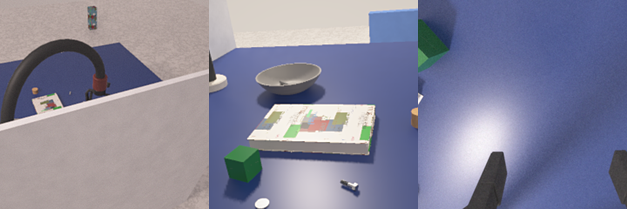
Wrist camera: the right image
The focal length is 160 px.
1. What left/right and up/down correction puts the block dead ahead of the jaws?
left: 12.2 centimeters, then up: 5.9 centimeters
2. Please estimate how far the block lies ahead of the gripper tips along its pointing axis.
approximately 8.0 centimeters
